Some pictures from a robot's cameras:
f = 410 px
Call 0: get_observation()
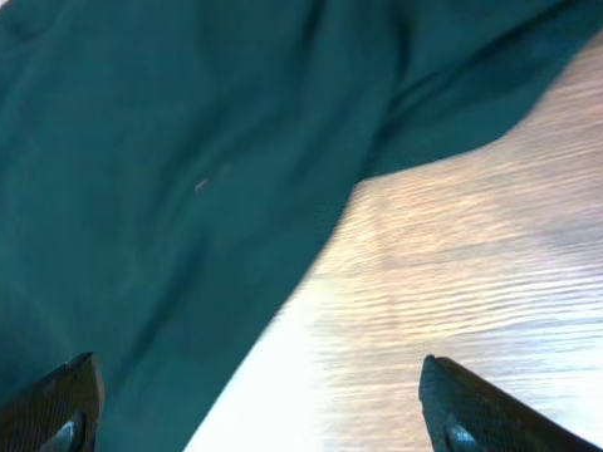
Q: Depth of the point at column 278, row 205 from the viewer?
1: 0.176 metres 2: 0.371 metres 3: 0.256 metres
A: 3
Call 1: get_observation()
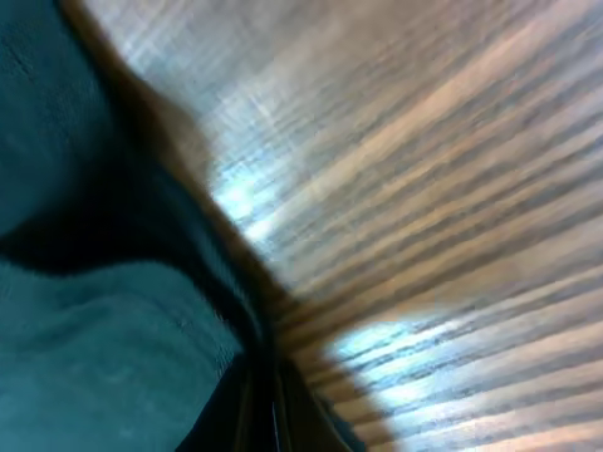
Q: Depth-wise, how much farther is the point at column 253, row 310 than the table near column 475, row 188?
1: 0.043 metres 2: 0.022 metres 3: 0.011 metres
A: 2
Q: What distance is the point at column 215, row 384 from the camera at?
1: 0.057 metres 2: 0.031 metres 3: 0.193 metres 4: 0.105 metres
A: 4
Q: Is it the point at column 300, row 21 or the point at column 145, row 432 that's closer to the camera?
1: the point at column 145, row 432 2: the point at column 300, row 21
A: 2
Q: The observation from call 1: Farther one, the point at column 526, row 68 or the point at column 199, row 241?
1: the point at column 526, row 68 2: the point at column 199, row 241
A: 2
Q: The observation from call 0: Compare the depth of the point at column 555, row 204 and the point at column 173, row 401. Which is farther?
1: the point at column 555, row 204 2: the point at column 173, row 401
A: 2
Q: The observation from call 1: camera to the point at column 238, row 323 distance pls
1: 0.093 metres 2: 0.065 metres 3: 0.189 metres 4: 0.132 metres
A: 1
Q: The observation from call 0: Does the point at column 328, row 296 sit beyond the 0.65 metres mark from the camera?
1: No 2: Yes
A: 1
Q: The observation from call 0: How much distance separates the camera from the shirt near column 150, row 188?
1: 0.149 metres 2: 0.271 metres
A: 2
